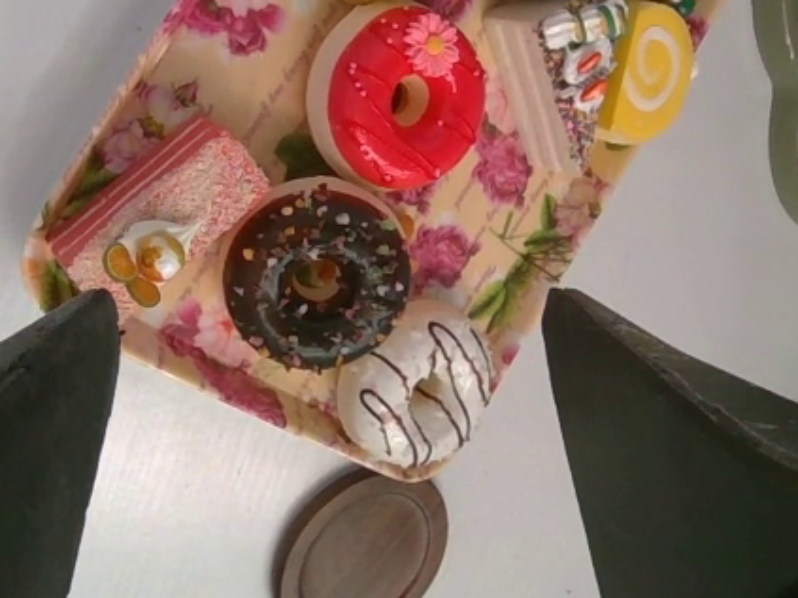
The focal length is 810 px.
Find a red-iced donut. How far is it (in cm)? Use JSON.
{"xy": [399, 74], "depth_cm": 27.7}
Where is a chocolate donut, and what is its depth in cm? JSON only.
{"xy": [315, 257], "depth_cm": 27.5}
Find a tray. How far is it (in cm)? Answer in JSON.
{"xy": [504, 215], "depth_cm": 35.9}
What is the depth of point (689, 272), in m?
0.443
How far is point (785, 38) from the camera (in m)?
0.417
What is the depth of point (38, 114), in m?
0.255
